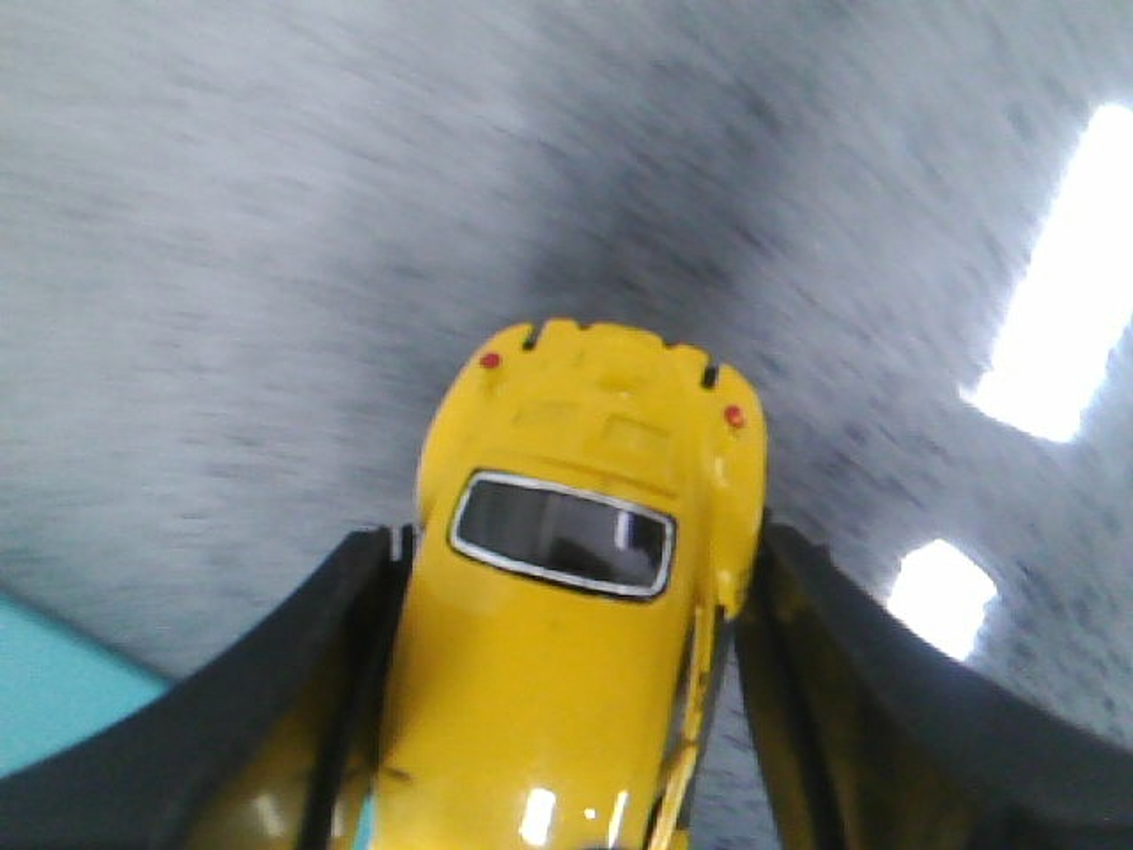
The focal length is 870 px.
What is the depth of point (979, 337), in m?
0.148
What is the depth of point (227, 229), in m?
0.191
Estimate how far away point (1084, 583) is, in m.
0.150
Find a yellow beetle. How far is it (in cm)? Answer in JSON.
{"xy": [592, 477], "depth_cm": 10.2}
